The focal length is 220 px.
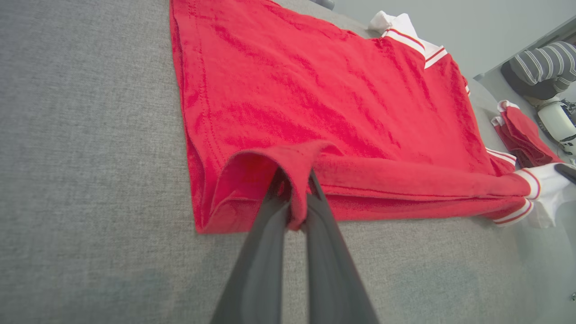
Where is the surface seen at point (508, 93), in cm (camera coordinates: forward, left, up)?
(190.1, -198.1, 56.4)

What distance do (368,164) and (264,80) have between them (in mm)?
107

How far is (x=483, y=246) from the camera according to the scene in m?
0.230

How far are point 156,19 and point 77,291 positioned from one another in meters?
0.178

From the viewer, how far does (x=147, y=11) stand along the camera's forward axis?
0.161 meters

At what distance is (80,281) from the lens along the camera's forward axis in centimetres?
9.2

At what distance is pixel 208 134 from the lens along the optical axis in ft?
0.461

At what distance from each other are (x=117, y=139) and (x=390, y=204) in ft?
0.645

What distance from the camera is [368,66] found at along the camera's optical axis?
0.265 metres

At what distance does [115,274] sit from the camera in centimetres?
9.9

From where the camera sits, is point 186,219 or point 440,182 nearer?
point 186,219

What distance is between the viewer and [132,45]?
14.4 centimetres

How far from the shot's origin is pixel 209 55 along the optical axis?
170 mm

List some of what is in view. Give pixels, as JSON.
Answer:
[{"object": "garment", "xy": [297, 180]}]

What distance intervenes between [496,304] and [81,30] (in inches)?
16.93

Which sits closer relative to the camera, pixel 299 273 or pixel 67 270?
pixel 67 270

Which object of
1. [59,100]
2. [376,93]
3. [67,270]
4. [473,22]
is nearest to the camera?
[67,270]

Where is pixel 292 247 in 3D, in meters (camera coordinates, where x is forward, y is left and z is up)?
(0.140, -0.002, -0.058)
